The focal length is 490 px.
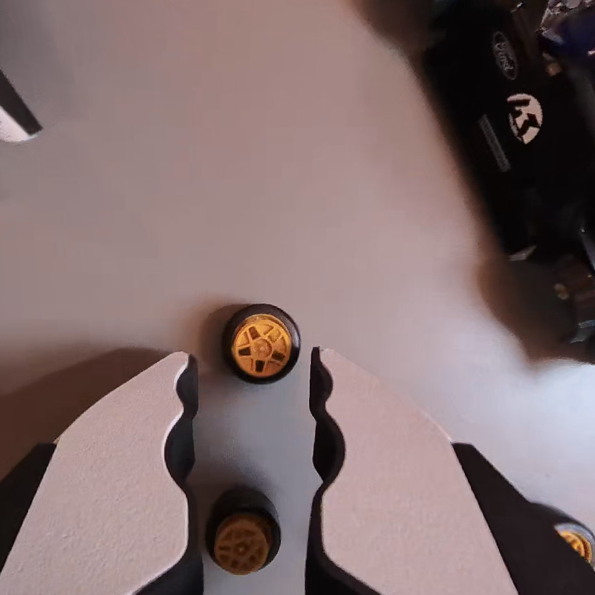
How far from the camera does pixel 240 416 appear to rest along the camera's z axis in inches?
6.09

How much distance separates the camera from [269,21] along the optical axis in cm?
16.1

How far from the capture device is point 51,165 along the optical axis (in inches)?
5.98

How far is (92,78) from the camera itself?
155 millimetres

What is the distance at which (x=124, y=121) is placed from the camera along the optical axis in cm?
15.5

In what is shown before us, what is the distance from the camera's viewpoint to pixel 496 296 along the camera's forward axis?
0.17m

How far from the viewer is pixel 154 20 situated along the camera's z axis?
0.517 feet

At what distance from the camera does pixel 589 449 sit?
0.17 metres

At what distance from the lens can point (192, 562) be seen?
0.07 m

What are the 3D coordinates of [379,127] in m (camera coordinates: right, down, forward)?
(0.023, -0.048, 0.164)
